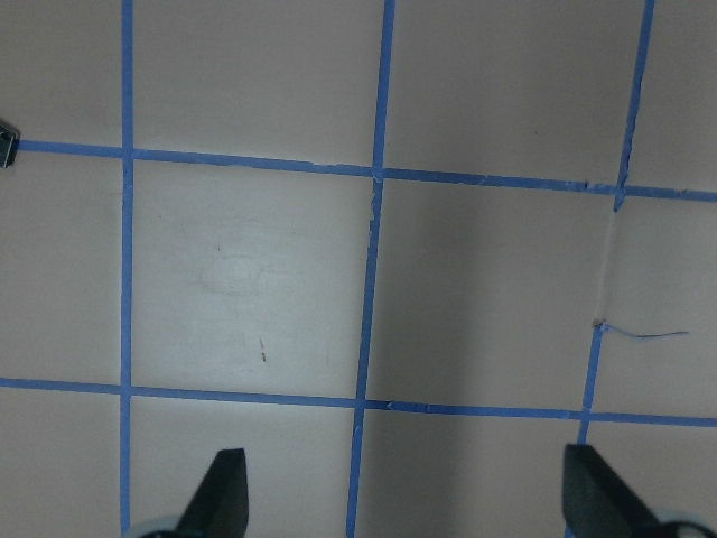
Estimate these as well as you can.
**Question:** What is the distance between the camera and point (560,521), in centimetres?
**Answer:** approximately 57.6cm

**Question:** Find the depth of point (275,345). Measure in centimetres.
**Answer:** approximately 53.1cm

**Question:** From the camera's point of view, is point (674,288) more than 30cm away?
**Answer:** yes

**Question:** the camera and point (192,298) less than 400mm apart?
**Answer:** no

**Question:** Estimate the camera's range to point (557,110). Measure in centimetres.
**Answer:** approximately 50.1cm

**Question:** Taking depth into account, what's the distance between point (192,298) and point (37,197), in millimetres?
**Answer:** approximately 175mm

